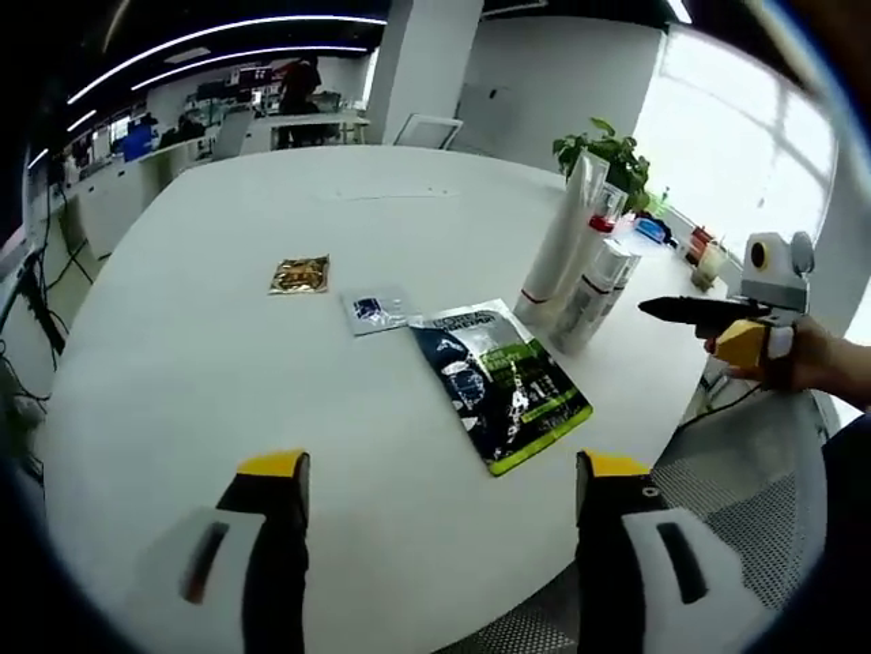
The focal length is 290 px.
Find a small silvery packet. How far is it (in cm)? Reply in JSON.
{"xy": [376, 309], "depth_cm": 27.4}
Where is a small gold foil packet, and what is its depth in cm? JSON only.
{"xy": [297, 275], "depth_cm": 28.7}
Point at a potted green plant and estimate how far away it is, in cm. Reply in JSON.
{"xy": [628, 173], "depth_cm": 68.3}
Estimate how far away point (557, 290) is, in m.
0.28
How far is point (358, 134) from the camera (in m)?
2.21
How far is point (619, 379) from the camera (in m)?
0.27
